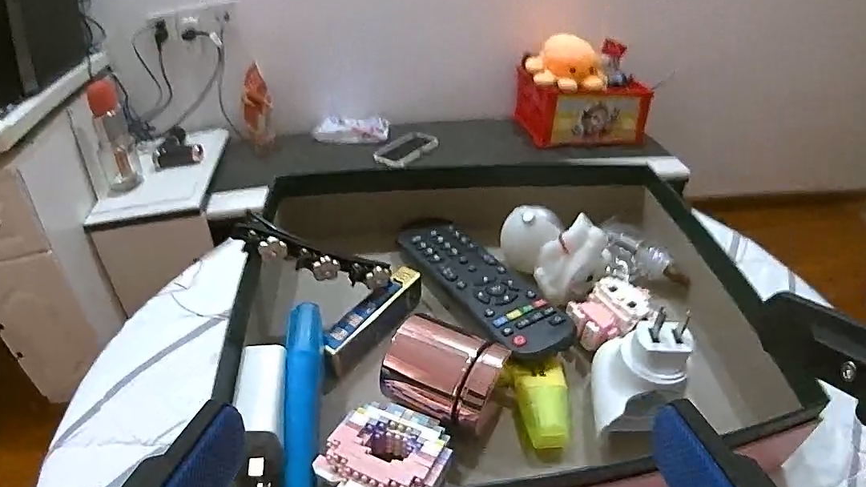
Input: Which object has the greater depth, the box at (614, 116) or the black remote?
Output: the box
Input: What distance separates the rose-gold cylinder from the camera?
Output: 21.6 centimetres
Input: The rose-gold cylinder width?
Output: 5.2 centimetres
